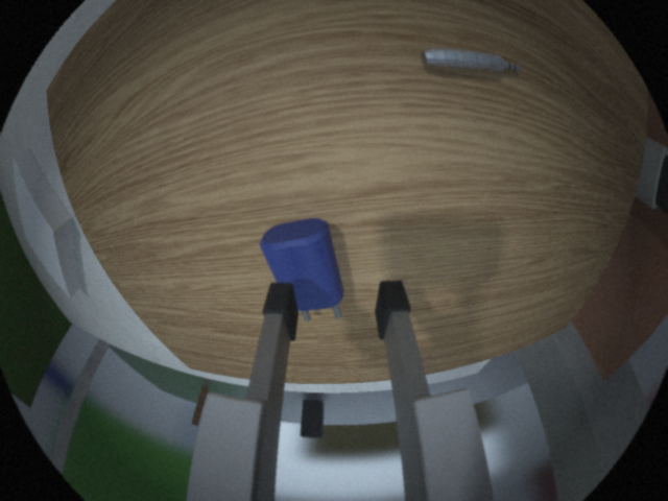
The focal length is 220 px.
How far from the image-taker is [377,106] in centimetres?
7.2

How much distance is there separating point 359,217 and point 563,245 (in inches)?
6.74

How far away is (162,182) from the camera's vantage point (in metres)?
0.09

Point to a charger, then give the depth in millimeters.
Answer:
(305, 263), 91 millimeters

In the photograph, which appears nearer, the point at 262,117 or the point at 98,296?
the point at 262,117

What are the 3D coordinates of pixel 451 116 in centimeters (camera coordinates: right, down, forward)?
(5.0, -5.7, 7.2)

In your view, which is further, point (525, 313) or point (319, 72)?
point (525, 313)

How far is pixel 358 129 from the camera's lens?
78 mm

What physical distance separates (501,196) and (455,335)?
5.02 inches

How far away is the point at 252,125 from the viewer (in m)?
0.08

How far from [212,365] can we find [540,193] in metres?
0.35

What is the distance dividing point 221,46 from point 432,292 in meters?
0.17

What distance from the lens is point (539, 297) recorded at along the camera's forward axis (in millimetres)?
141

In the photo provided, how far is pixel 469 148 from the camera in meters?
0.08

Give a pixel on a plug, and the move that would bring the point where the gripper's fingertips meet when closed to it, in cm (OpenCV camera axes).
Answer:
(467, 60), offset (5.0, -9.2, -3.7)

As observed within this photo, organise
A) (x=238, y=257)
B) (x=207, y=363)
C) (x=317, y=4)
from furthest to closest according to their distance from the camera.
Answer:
(x=207, y=363)
(x=238, y=257)
(x=317, y=4)

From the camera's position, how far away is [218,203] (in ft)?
0.32

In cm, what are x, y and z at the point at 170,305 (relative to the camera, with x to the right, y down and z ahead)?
(-14.0, 4.7, 14.8)

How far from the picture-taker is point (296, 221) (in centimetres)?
10.0
